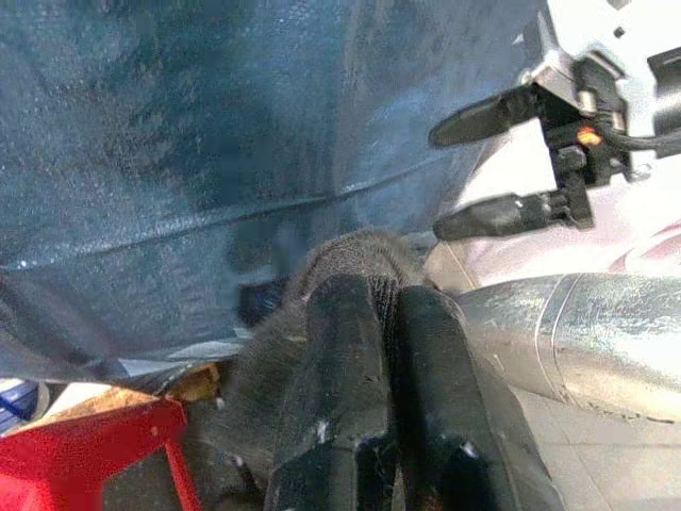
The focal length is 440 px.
Q1. What's the depth to the dark cloth at (351,256), in inches? No need to be exact.
A1. 5

Q2. Range to the spot at (609,277), in inches? No need to be exact.
A2. 12

Q3. The spot at (160,51) is how far from the camera, in inches? No need to be exact.
A3. 8

Q4. Estimate the camera's range to the spot at (596,308). (in inches) No need to be exact.
A4. 11

